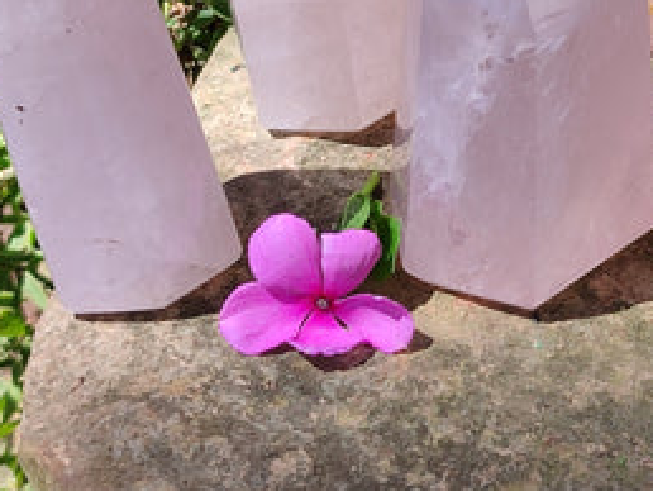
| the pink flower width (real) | 3.6cm. |
